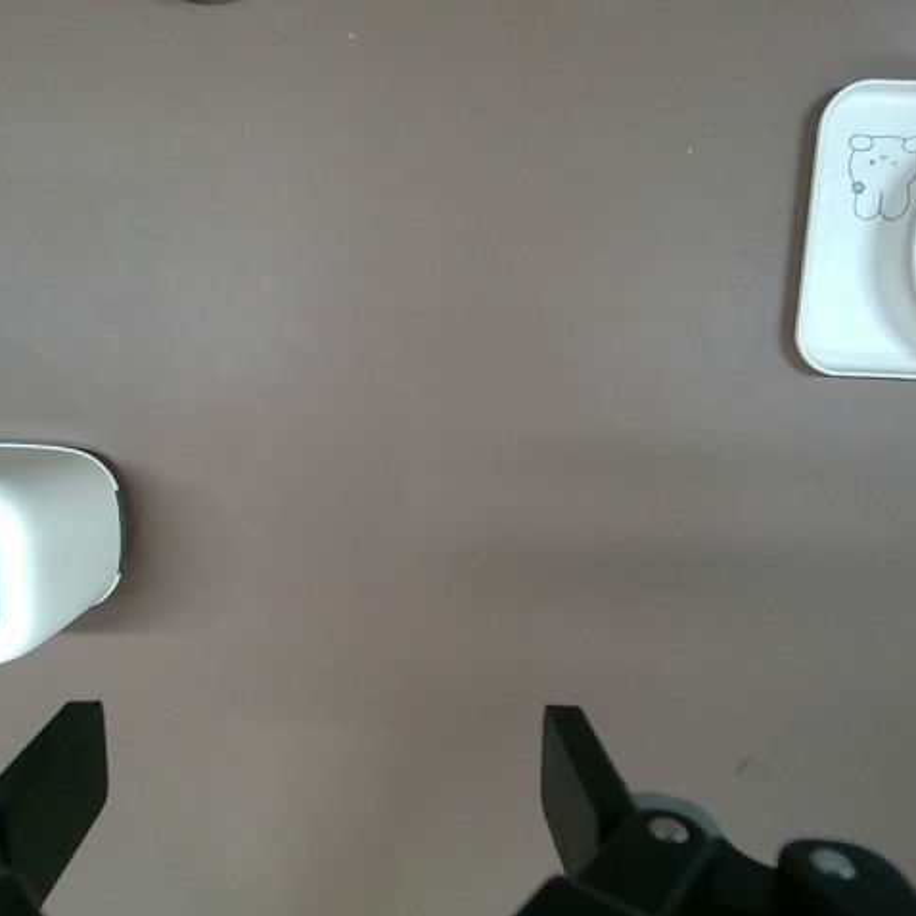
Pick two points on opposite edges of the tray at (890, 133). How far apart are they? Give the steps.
Physical size ≈ 22.3 cm
Opposite edges: (886, 81), (886, 376)
Size in the image = 376 - 81 = 295 px
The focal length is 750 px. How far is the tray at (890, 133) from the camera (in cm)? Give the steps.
Distance = focal length × physical size / size in the image = 750 × 22.3 / 295 = 56.7 cm
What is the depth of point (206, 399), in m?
0.605
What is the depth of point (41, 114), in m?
0.577
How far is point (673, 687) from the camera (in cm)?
62.9
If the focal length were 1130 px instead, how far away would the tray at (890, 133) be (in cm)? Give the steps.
Distance = focal length × physical size / size in the image = 1130 × 22.3 / 295 = 85.4 cm
